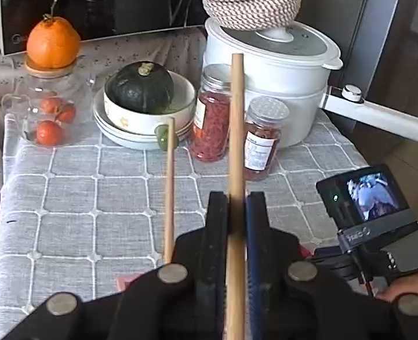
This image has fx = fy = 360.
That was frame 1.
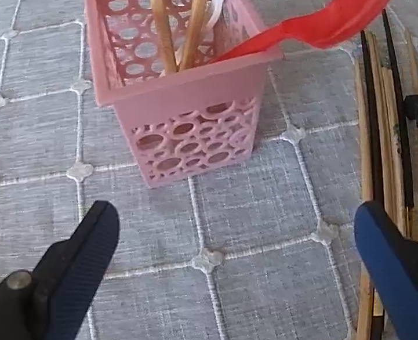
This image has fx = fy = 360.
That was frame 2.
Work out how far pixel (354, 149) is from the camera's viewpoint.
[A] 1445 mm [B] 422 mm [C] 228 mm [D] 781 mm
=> [C]
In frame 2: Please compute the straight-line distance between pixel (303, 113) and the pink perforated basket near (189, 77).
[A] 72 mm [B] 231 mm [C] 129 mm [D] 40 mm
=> [C]
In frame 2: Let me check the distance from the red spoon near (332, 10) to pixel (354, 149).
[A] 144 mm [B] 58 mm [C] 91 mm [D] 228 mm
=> [A]
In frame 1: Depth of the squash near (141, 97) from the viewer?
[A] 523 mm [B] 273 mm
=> [A]
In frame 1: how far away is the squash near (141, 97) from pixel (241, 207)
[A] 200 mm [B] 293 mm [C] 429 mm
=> [C]
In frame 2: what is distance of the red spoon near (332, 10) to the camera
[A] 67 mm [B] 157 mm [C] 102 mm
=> [C]
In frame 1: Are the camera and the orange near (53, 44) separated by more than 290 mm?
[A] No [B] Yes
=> [B]
